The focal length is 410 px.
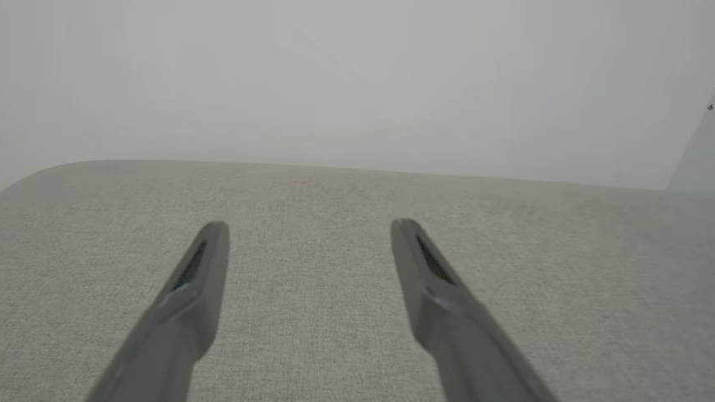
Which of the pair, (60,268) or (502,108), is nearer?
(60,268)

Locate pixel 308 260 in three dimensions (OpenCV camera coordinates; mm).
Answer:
(-39, 48, 329)

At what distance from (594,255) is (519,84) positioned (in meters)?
0.383

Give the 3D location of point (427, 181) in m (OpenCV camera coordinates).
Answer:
(0.084, -0.024, 0.501)

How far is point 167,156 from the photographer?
63.4 cm

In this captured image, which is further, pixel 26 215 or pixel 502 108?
pixel 502 108

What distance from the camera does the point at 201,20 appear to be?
55.6 centimetres

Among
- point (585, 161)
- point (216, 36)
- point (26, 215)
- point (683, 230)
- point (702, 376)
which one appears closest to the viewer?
point (702, 376)

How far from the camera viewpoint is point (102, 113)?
590 millimetres

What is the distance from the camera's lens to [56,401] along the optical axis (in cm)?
20.6

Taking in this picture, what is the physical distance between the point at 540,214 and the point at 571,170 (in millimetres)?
383

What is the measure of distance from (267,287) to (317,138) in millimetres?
401

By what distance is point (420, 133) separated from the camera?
68.8 centimetres

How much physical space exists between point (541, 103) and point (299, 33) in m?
0.409

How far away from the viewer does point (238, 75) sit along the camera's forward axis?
59.8 centimetres

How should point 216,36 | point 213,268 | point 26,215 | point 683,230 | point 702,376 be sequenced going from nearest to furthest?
point 213,268 < point 702,376 < point 26,215 < point 683,230 < point 216,36

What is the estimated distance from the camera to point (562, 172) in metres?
0.765

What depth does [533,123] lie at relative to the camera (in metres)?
0.714

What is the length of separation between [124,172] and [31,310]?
23.5cm

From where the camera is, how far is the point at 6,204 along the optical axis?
38.6 centimetres

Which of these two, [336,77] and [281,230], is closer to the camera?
[281,230]

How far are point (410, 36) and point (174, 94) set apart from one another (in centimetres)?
36.7

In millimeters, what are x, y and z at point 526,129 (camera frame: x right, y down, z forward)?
(285, -121, 717)
